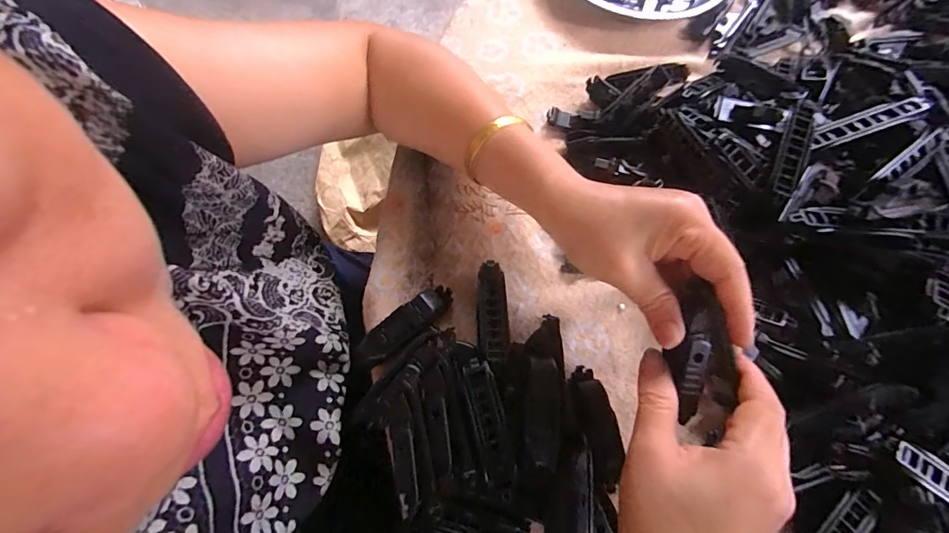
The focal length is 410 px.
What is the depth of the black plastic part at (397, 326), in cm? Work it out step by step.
Opposite edges: (357, 361), (450, 291)
Real span ≈ 8.3 cm
Apparent span = √((450 − 357)² + (361 − 291)²) = 116 px
Distance = focal length × real span ÷ apparent span = 410 × 8.3 ÷ 116 = 29.3 cm
